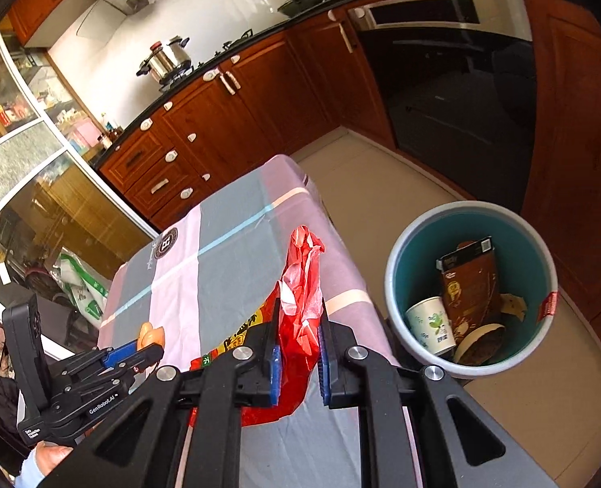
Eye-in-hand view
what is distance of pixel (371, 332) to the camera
Roughly 211 millimetres
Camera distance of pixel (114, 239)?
Roughly 969 millimetres
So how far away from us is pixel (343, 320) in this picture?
Roughly 229 millimetres
